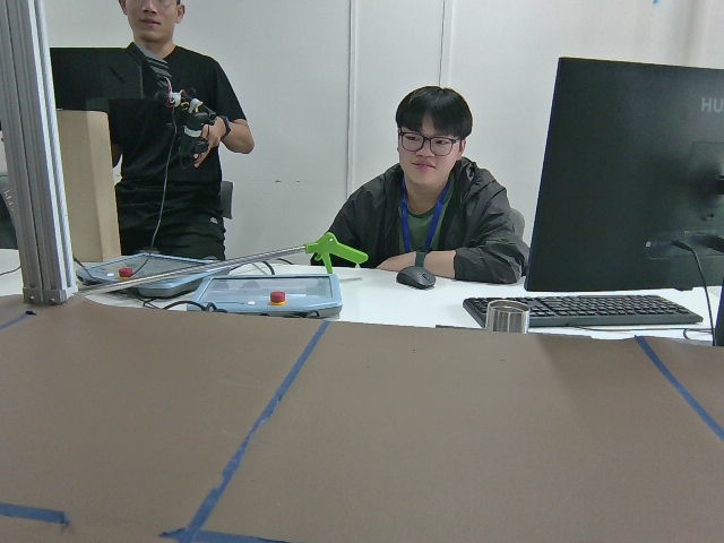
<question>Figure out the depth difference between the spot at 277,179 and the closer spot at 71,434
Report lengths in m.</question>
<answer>Roughly 2.20 m</answer>
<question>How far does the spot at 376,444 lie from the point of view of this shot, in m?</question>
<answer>Roughly 0.43 m</answer>
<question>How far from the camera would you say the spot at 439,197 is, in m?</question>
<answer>Roughly 1.35 m</answer>
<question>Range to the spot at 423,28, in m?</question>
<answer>Roughly 2.39 m</answer>
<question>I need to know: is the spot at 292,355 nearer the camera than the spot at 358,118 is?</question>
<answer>Yes</answer>
